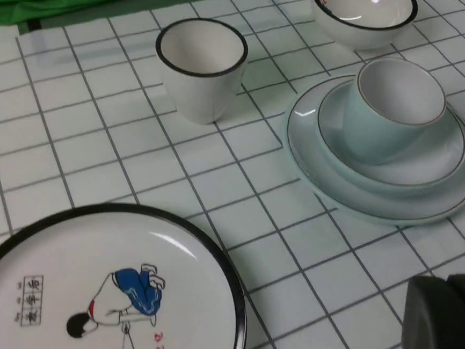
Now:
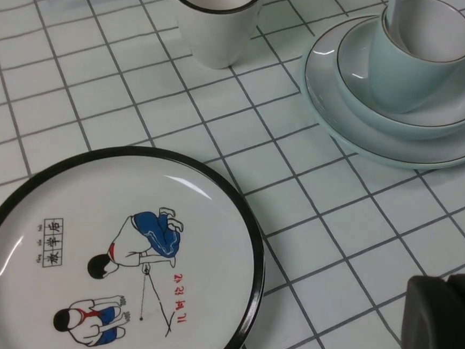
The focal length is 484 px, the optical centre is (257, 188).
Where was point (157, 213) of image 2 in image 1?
[139, 270]
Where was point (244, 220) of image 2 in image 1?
[226, 276]
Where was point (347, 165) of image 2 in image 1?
[329, 219]
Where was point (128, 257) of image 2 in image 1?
[107, 316]
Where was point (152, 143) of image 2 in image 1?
[135, 198]
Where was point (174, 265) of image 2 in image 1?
[154, 323]
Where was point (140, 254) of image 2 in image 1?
[120, 312]
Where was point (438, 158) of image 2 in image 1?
[417, 213]
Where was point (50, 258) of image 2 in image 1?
[28, 317]
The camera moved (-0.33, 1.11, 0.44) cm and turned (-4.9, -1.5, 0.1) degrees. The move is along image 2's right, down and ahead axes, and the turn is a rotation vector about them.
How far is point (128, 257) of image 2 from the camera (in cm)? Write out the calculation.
Match in image 1: (107, 316)
Lens distortion: small
Without the rotation = (107, 316) rotated by (4.9, 1.5, -0.1) degrees = (124, 272)
Shift in y = 272 − 257 = 15 px
Pixels from centre = 272 − 188 = 84 px
Depth = (focal length × move down − pixels from centre × move ahead) ÷ shift = (484 × 1.11 − 84 × 0.44) ÷ 15 = (537.24 − 36.96) ÷ 15 = 500.28 ÷ 15 = 33.4 cm
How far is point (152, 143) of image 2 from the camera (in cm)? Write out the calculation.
Match in image 1: (135, 198)
Lens distortion: small
Without the rotation = (135, 198) rotated by (4.9, 1.5, -0.1) degrees = (148, 157)
Shift in y = 157 − 143 = 14 px
Pixels from centre = 157 − 188 = -31 px
Depth = (focal length × move down − pixels from centre × move ahead) ÷ shift = (484 × 1.11 − (-31) × 0.44) ÷ 14 = (537.24 − (-13.64)) ÷ 14 = 550.88 ÷ 14 = 39.3 cm
